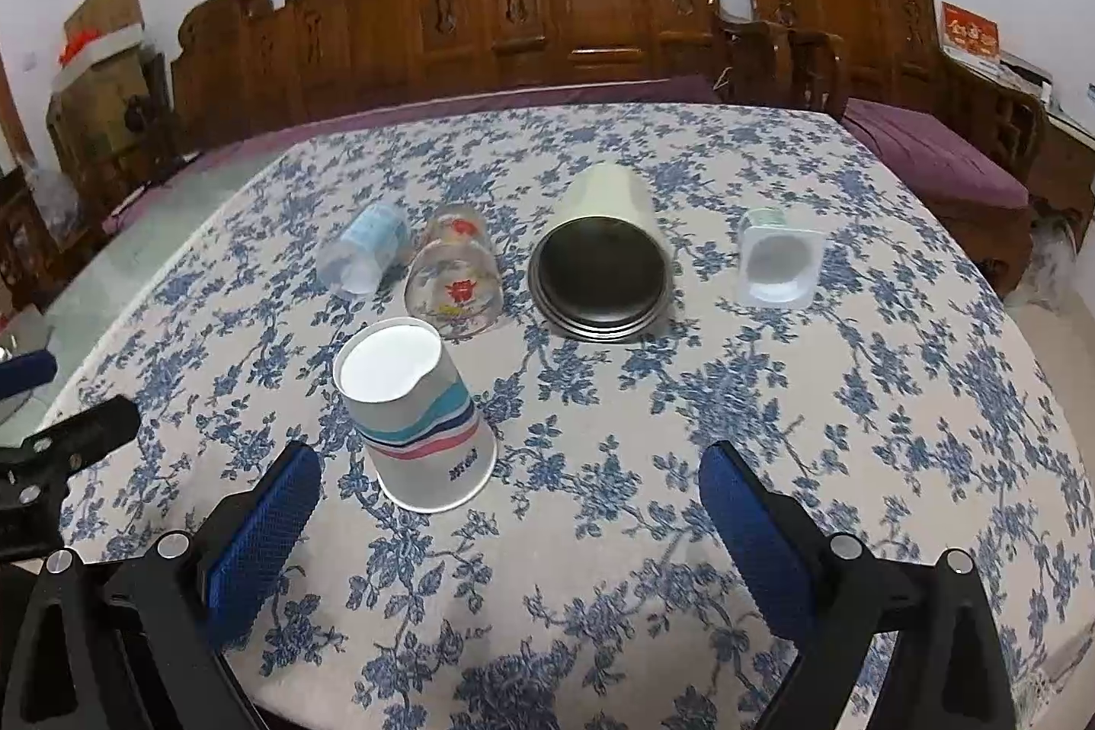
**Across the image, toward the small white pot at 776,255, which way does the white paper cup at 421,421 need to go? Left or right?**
right

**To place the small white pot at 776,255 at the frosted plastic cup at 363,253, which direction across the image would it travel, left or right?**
left

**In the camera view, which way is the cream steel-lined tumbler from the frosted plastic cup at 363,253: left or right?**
right

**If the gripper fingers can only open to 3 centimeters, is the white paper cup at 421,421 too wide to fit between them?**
Yes.

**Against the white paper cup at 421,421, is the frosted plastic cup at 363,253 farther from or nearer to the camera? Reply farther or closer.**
farther

